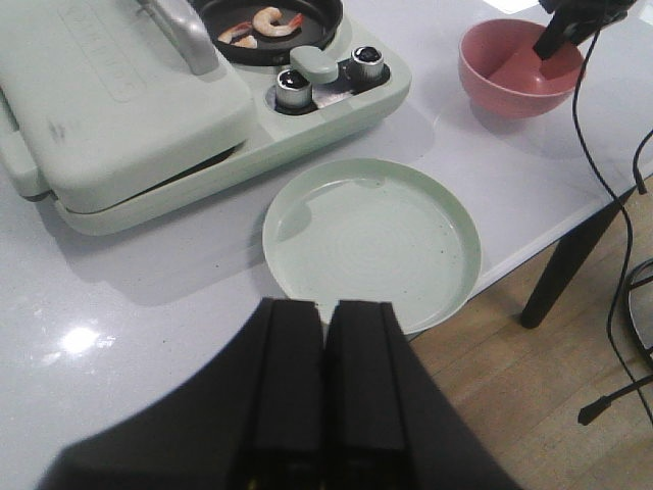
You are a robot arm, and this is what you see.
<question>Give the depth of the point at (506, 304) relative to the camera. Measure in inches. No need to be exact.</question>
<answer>About 52 inches from the camera.</answer>
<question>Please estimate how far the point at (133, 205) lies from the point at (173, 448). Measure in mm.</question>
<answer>approx 347 millimeters</answer>
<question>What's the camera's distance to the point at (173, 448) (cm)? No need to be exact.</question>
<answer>Roughly 7 centimeters.</answer>
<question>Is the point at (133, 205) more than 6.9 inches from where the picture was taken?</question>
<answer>yes</answer>
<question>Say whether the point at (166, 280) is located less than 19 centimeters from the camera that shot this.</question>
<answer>no</answer>
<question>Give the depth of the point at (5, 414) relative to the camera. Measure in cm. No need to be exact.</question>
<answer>The depth is 34 centimeters.</answer>
